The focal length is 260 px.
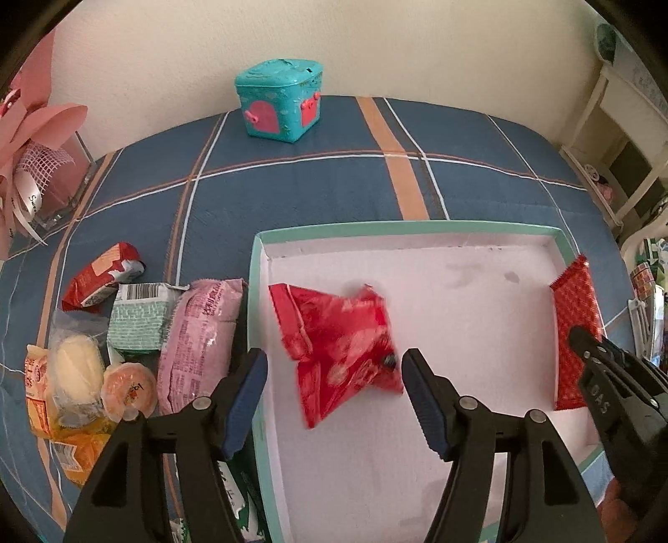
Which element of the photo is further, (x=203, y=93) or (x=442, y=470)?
(x=203, y=93)

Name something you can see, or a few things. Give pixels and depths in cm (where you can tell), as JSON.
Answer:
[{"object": "teal toy chest", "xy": [282, 100]}, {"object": "green-and-white packet", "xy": [140, 321]}, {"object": "blue plaid cloth", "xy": [291, 183], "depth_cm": 17.3}, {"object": "little jelly cup", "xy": [129, 386]}, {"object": "shallow box", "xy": [401, 227]}, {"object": "pink packet", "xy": [204, 342]}]

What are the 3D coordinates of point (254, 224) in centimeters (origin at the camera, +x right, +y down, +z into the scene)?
(-5.0, -4.0, 15.9)

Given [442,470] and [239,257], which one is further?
[239,257]

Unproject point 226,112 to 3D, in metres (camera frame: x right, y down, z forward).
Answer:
(-0.126, -0.207, 0.234)

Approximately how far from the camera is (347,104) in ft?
0.769

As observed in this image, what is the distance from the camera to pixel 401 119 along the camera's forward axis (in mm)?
220

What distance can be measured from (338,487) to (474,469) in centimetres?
7.8

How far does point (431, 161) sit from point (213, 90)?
0.309 metres

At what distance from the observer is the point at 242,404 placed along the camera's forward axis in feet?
0.238

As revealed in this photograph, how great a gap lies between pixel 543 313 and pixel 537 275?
0.096ft

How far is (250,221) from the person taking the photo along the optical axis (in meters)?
0.160

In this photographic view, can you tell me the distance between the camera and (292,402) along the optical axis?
11.9 cm

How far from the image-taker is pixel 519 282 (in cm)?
13.5

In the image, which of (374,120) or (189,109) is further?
(189,109)

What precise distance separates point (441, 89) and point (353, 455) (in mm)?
460

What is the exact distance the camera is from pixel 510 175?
0.192 meters

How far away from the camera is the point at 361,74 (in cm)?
27.0
